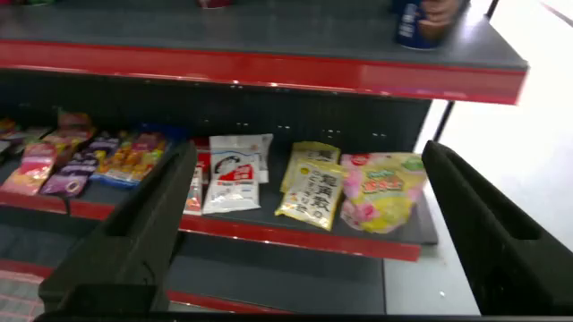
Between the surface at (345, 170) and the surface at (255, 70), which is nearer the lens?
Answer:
The surface at (255, 70)
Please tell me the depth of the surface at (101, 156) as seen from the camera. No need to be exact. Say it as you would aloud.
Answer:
Thirty-three inches
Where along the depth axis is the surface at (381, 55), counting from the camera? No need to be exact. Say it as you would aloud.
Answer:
Fifteen inches
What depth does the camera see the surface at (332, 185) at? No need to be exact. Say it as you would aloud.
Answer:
Twenty-nine inches
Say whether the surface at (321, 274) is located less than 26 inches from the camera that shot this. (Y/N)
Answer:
N
